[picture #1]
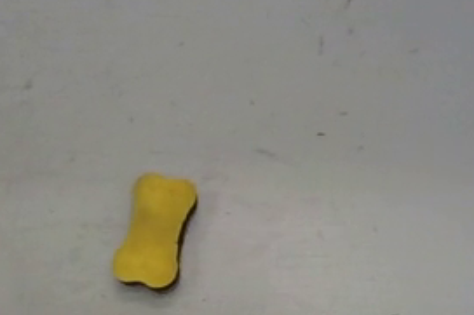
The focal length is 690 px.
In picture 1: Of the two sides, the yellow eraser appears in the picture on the left.
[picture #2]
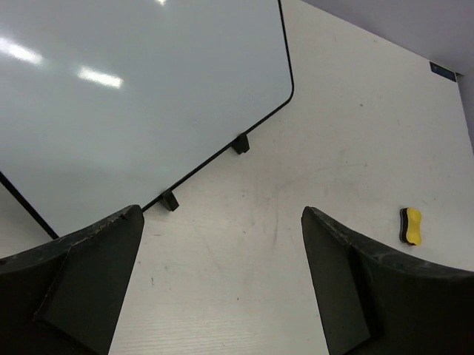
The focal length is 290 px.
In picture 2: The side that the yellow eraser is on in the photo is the right.
